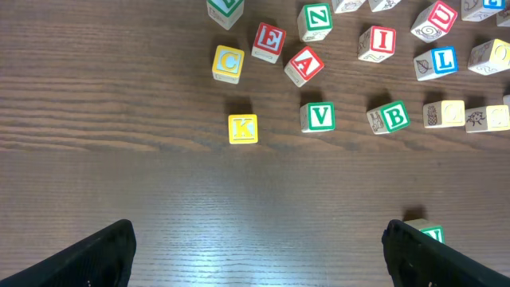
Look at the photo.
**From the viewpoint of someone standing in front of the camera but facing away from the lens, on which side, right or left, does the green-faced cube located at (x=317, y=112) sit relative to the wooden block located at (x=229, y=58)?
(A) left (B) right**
(B)

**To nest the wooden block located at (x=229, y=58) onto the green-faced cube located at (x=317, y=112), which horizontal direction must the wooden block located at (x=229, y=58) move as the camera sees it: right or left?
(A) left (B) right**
(B)

